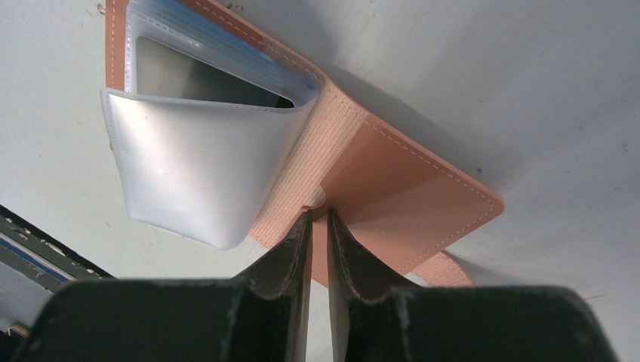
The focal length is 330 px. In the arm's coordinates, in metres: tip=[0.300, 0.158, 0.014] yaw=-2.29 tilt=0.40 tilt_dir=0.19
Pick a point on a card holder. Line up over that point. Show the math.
Card holder: at (410, 204)
Spot straight below the gripper: (322, 210)
Gap right in the picture: about 0.038 m
Gap up in the picture: about 0.021 m
Picture right, in the arm's axes = (cos(yaw), sin(yaw)) = (cos(-2.29), sin(-2.29)) = (-0.659, -0.752)
Picture up, in the arm's axes = (-sin(yaw), cos(yaw)) = (0.752, -0.659)
Move = gap right * picture right + gap up * picture up = 0.038 * (-0.659, -0.752) + 0.021 * (0.752, -0.659) = (-0.009, -0.042) m
New position = tip + move = (0.300, 0.158) + (-0.009, -0.042) = (0.291, 0.116) m
Distance to move = sqrt((-0.009)^2 + (-0.042)^2) = 0.043 m
Lined up before the move (within 0.02 m)? 0.043 >= 0.02, so no
